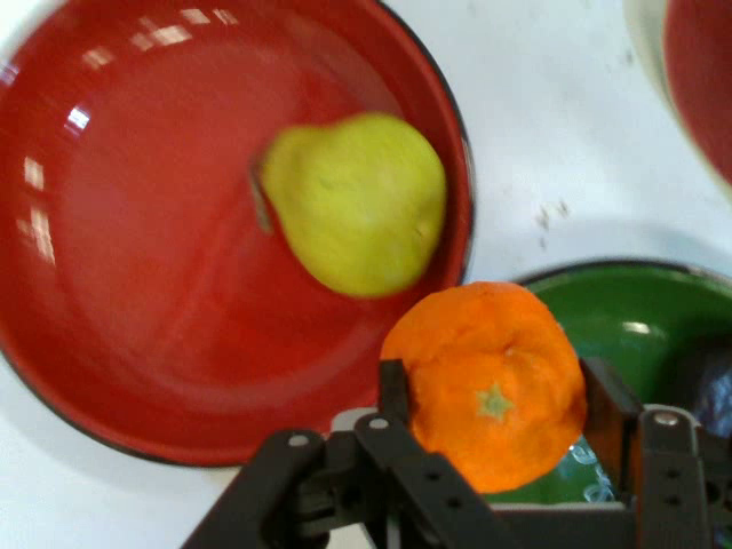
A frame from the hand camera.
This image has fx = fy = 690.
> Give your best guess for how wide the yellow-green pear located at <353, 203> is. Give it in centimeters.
7.5 centimetres
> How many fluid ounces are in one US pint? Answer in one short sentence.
One US pint contains 16 US fluid ounces.
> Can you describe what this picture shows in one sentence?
A black gripper holds an orange citrus fruit above a white surface with a red bowl containing a pear and a green dish nearby.
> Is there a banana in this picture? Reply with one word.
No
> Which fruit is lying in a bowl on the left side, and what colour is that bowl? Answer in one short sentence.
A pear is lying in the red bowl.
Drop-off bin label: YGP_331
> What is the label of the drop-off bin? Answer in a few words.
YGP_331
